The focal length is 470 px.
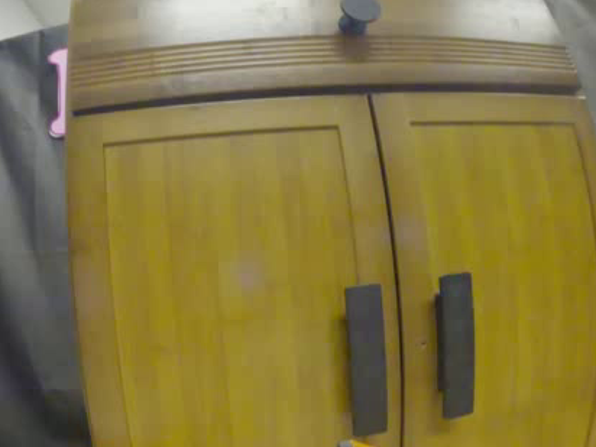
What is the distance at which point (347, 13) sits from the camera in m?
0.339

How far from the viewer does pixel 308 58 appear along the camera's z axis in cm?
35.1

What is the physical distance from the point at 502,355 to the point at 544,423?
10.7cm

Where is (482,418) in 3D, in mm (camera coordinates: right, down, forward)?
(166, 185, 344)

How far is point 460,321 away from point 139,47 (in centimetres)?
34.9

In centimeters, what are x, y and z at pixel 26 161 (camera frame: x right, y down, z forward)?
(-66.9, -18.0, 100.1)

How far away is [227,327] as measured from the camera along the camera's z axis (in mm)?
318

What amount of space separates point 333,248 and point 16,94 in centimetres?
114.2

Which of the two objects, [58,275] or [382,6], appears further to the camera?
[58,275]

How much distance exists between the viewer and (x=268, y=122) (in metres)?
0.333

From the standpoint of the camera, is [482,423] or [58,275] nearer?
[482,423]

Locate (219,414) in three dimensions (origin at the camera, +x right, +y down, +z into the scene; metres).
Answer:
(-0.053, 0.161, 0.313)

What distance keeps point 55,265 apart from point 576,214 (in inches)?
39.71

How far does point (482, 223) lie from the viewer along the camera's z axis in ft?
1.153

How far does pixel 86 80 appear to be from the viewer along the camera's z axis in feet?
1.060

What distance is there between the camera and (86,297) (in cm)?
30.3

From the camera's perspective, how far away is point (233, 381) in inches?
12.44

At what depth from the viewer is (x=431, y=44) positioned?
0.371 metres

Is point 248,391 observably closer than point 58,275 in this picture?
Yes

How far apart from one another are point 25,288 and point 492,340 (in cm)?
96.9

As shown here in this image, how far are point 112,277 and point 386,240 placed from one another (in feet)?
0.664
